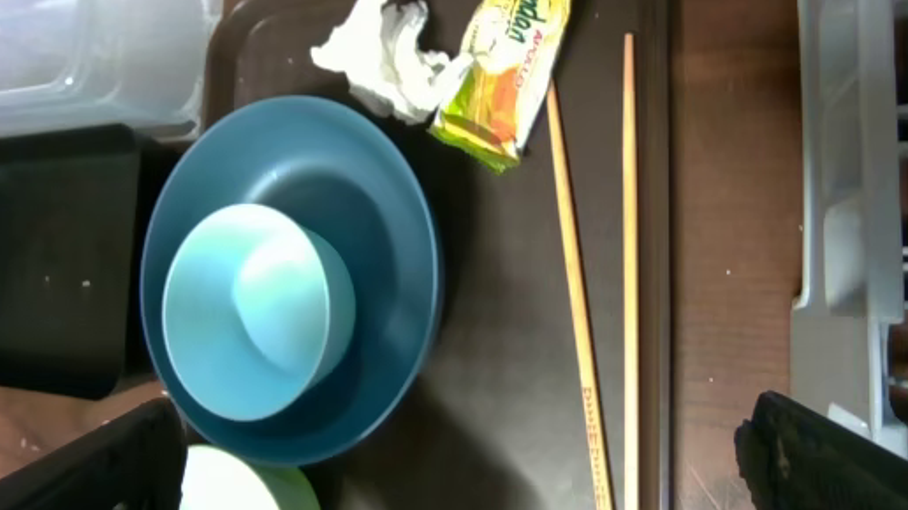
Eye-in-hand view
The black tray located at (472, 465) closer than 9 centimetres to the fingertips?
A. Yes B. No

B

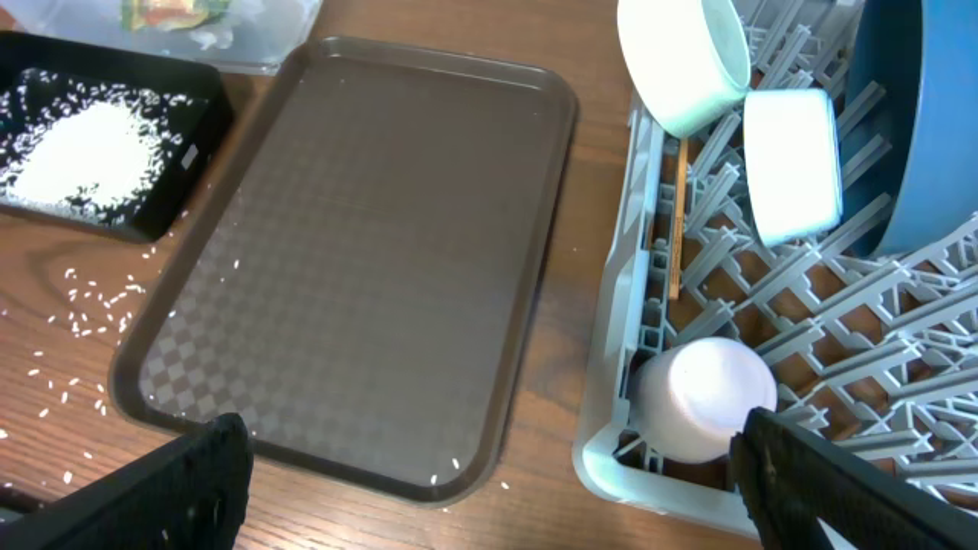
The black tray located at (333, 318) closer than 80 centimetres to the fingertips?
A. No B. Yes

B

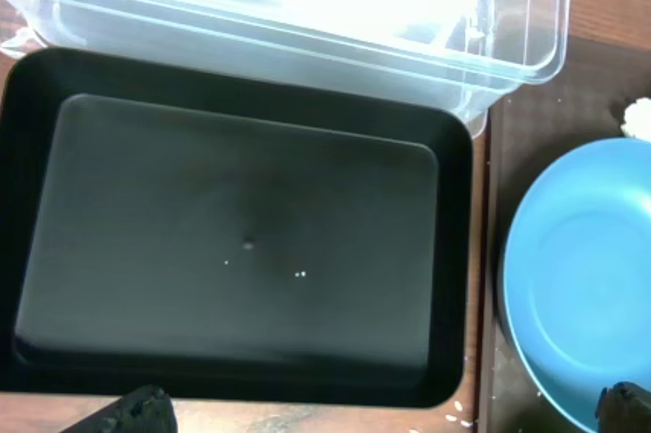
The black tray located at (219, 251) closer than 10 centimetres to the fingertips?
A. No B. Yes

A

